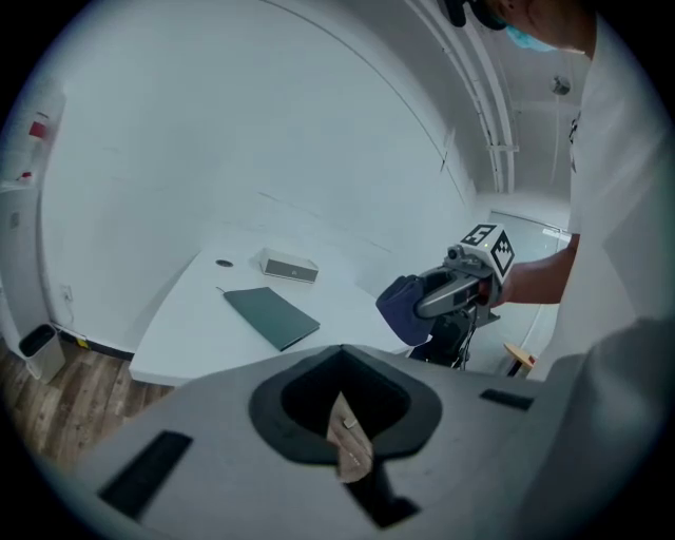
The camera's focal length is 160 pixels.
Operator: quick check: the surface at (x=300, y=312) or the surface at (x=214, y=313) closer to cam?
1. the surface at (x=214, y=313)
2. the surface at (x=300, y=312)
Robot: 1
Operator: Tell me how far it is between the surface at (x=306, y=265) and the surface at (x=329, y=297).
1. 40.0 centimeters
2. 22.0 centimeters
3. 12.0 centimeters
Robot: 2
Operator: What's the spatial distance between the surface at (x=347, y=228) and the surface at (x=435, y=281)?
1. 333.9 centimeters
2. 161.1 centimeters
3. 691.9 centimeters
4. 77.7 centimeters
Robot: 4
